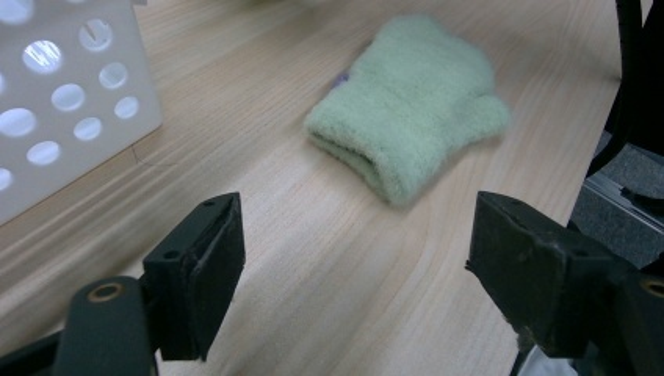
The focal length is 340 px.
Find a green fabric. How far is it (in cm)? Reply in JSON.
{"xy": [415, 105], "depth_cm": 16.3}
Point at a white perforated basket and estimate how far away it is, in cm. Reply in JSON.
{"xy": [79, 104], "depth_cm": 10.8}
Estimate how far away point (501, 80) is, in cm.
21.5
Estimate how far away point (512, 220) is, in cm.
8.0
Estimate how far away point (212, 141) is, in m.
0.151
